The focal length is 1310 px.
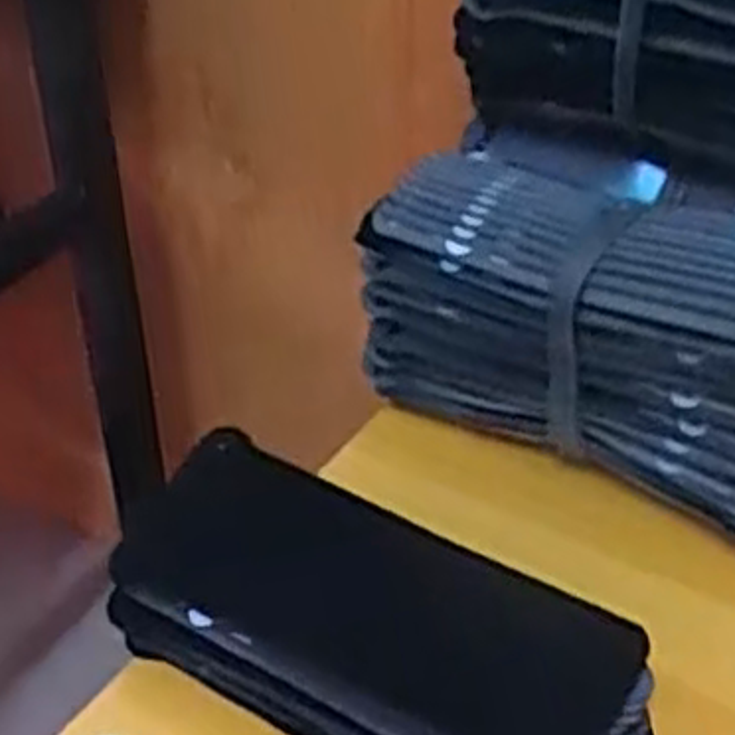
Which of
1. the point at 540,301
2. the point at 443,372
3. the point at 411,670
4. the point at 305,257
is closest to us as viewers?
the point at 411,670

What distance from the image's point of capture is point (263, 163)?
1.036m

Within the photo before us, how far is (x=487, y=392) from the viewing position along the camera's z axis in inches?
24.23

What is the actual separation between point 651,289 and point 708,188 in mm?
84

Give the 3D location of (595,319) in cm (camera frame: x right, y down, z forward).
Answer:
(9.3, -2.0, 55.4)

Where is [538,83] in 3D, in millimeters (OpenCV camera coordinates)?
(77, -129, 614)

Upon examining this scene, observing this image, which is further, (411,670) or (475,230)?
(475,230)

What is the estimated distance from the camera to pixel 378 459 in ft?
2.062

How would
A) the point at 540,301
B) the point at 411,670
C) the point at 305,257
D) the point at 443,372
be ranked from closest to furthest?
the point at 411,670
the point at 540,301
the point at 443,372
the point at 305,257

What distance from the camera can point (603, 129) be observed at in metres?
0.613

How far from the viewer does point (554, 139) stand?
2.057 feet

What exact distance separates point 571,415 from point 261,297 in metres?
0.565

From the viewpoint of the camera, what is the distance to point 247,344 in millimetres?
1169

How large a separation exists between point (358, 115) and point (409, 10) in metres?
0.115

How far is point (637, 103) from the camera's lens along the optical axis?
0.597m

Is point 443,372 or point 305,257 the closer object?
point 443,372

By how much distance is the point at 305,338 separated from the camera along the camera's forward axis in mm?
1160

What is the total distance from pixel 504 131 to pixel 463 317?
0.330ft

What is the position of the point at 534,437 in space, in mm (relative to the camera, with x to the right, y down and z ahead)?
(76, 33, 616)

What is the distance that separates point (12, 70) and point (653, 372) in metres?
0.574

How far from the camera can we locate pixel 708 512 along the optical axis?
58.2 cm

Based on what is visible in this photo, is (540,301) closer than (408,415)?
Yes

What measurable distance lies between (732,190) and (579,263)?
90mm
